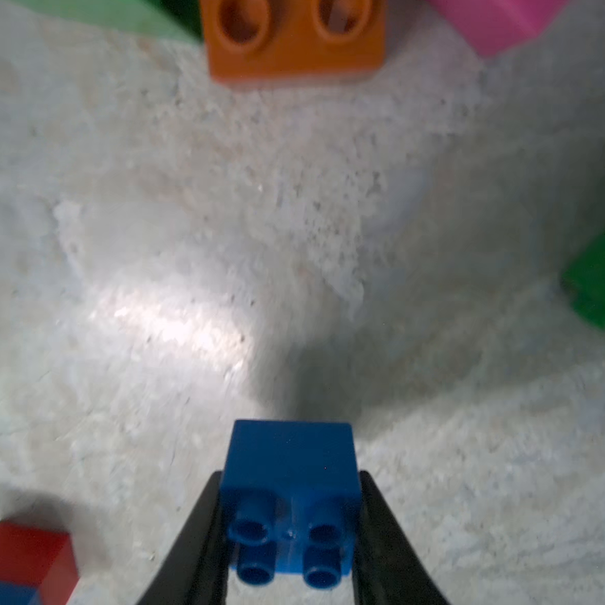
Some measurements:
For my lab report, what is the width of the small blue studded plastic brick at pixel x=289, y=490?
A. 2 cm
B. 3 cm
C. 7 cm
B. 3 cm
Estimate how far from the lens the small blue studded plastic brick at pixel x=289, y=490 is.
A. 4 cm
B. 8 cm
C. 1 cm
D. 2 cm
B. 8 cm
